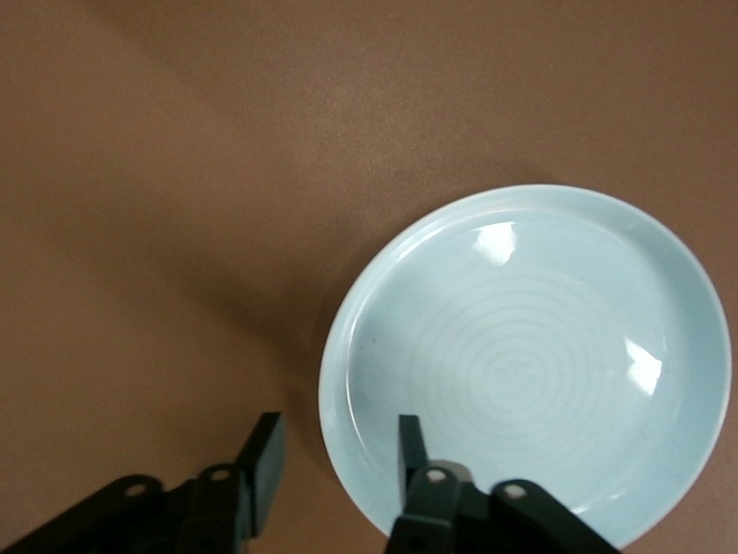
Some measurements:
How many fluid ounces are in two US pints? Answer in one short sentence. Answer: Two US pints are 32 US fluid ounces.
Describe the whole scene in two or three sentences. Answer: A round, pale-blue plate with faint concentric rings sits on a plain brown surface, with bright reflections on its glossy face. Two black gripper fingers reach in from the bottom edge, one to the left of the plate and one overlapping it. Soft shadows fall across the surface to the left of the plate.
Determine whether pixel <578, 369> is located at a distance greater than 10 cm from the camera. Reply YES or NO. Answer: YES
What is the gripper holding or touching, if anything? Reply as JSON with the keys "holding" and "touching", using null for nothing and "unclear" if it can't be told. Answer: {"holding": null, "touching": "unclear"}
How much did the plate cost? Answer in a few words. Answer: Can't tell from the photo.
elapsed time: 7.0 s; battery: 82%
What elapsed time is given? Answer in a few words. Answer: 7.0 s
